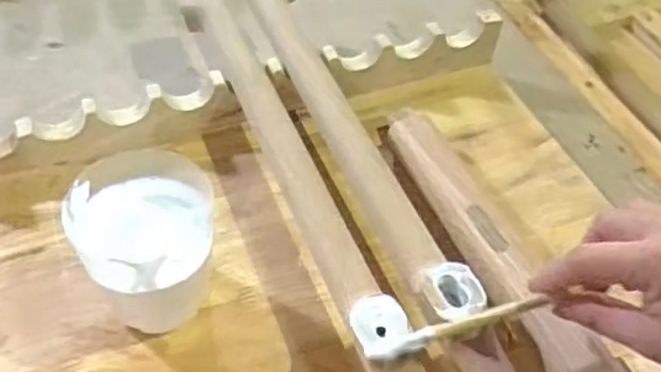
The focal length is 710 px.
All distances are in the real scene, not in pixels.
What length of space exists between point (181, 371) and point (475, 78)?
366mm

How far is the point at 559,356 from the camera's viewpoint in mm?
405

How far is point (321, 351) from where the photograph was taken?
46.6cm

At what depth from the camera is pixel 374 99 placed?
0.624 m

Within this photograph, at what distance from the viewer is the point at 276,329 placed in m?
0.477

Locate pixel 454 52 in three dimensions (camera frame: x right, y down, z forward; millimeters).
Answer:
(110, -119, 627)

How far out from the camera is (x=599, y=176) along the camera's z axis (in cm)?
60.4

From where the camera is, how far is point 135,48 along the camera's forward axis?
685 millimetres

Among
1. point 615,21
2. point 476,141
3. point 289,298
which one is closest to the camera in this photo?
point 289,298

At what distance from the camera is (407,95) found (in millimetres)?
630

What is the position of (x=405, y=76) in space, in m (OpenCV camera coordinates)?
(0.066, -0.097, 0.625)

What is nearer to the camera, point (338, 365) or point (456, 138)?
point (338, 365)

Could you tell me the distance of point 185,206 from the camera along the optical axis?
0.458 metres

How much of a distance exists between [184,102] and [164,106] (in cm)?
1.6

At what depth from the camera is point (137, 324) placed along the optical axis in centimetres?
47.4

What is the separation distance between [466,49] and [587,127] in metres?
0.132

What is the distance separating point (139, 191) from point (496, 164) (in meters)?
0.292

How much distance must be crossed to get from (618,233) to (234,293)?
255 mm

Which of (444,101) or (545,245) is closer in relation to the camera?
(545,245)

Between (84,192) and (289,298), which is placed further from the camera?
(289,298)

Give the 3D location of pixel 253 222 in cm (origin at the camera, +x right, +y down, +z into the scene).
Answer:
(-5.8, 2.8, 53.4)

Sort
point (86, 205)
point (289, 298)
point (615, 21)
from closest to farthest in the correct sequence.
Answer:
point (86, 205), point (289, 298), point (615, 21)

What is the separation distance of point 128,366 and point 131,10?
41.5cm
